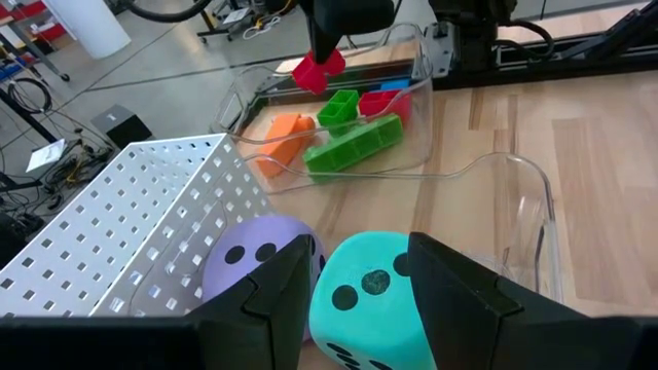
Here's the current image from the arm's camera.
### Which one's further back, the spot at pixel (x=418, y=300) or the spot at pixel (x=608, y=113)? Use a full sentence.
For the spot at pixel (x=418, y=300) versus the spot at pixel (x=608, y=113), the deeper object is the spot at pixel (x=608, y=113).

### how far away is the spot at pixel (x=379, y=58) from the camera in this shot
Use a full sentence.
The distance from the camera to the spot at pixel (x=379, y=58) is 22.3 inches.

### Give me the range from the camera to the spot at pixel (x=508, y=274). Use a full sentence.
The z-distance from the camera to the spot at pixel (x=508, y=274) is 10.5 inches.

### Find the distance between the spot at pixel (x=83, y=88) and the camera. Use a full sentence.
Looking through the camera, the spot at pixel (x=83, y=88) is about 177.9 inches away.

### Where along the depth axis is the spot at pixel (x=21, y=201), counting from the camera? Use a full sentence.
The spot at pixel (x=21, y=201) is at a depth of 103.8 inches.

